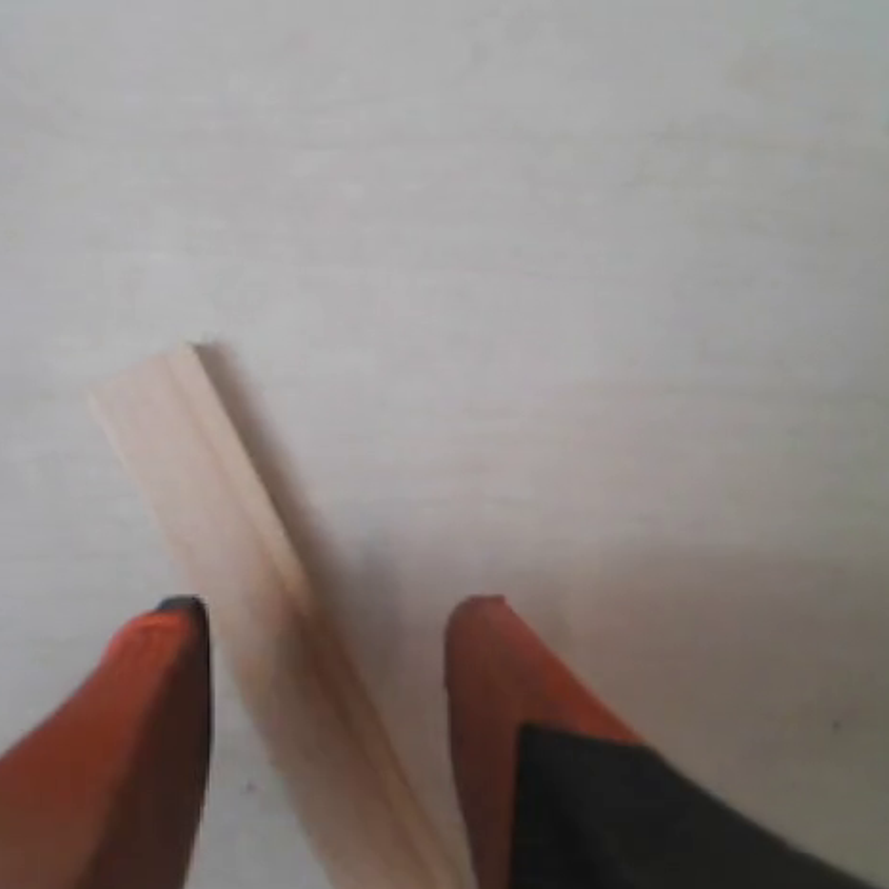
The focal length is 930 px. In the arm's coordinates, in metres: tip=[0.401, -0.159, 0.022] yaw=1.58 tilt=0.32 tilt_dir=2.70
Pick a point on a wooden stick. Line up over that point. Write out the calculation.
Wooden stick: at (162, 414)
Spot straight below the gripper: (314, 610)
Offset right in the image: about -0.024 m
Offset up in the image: about 0.029 m
Image right, in the arm's axes = (cos(yaw), sin(yaw)) = (cos(1.58), sin(1.58)) = (-0.009, 1.000)
Image up, in the arm's axes = (-sin(yaw), cos(yaw)) = (-1.000, -0.009)
Move = offset right * image right + offset up * image up = -0.024 * (-0.009, 1.000) + 0.029 * (-1.000, -0.009) = (-0.029, -0.024) m
Target = tip + move = (0.401, -0.159) + (-0.029, -0.024) = (0.372, -0.183) m
Length of the move = sqrt((-0.029)^2 + (-0.024)^2) = 0.038 m
Lined up already (within 0.02 m)? 0.038 >= 0.02, so no
